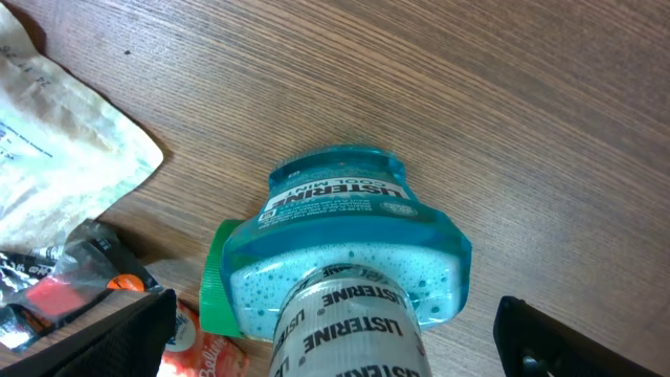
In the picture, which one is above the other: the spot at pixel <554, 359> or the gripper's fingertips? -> The gripper's fingertips appear above the spot at pixel <554, 359> in the picture.
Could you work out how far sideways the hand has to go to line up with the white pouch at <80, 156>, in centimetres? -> Best guess: 14.9 cm left.
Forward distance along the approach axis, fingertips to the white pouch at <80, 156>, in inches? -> Approximately 4.5 in.
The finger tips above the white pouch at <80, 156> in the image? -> No.
